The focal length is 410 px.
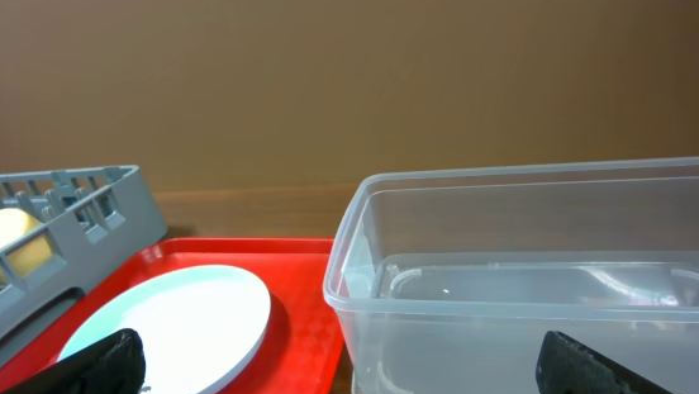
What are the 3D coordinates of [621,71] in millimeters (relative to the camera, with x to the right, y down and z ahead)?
(328, -152, 500)

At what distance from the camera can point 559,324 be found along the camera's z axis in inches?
8.62

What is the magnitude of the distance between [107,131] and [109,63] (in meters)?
0.12

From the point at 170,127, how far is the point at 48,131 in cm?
25.1

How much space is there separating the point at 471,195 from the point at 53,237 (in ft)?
1.36

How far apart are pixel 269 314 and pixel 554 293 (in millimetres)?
245

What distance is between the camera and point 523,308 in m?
0.22

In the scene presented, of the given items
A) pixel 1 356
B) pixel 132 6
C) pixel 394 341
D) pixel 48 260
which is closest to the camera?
pixel 394 341

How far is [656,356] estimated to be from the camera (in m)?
0.22

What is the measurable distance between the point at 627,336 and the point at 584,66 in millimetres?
399

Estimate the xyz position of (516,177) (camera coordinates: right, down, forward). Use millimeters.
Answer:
(142, -16, 352)

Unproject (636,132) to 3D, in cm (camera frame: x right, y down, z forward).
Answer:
(36.5, -8.2, 52.7)

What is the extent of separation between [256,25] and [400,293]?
0.41 metres

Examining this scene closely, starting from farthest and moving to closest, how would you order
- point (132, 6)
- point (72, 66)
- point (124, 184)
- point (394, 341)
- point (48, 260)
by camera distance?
point (72, 66), point (132, 6), point (124, 184), point (48, 260), point (394, 341)

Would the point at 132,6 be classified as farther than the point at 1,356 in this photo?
Yes

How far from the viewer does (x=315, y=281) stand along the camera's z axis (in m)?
0.42

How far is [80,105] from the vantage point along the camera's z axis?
67.7cm

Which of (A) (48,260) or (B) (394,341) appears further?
(A) (48,260)

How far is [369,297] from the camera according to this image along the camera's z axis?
13.62 inches

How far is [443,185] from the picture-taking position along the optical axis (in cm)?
36.5

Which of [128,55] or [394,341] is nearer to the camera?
[394,341]

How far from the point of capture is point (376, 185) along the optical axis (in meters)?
0.37

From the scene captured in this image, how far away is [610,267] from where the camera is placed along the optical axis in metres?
0.36
